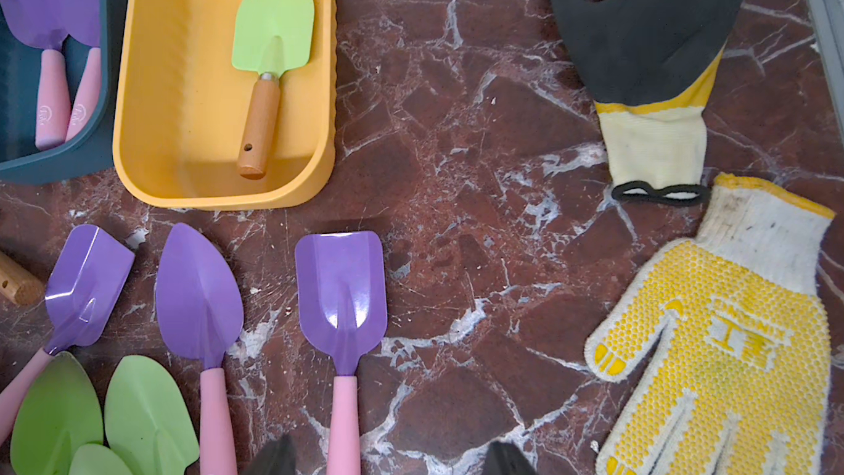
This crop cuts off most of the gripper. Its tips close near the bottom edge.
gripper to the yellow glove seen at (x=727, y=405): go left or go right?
Right.

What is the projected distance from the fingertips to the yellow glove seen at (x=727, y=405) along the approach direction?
13.7 centimeters.

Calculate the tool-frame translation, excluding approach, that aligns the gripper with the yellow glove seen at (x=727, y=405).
Right by 22.7 centimeters / down by 14.0 centimeters.

